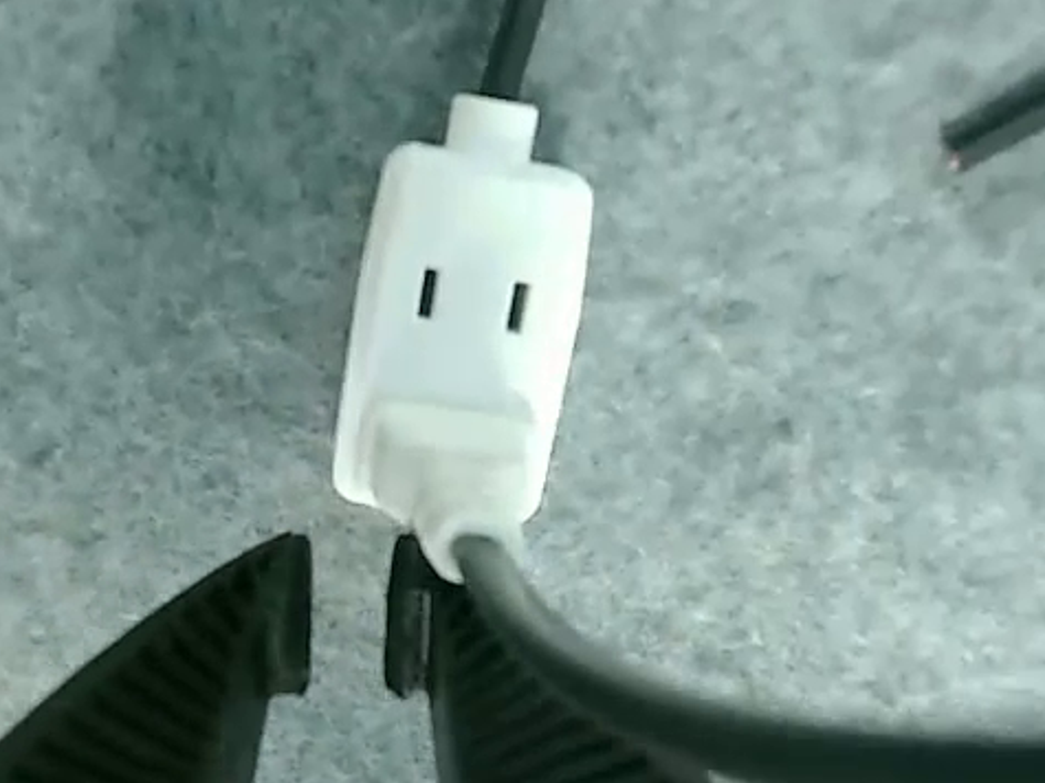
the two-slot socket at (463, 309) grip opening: 3 centimetres.
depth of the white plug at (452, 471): 12 centimetres.
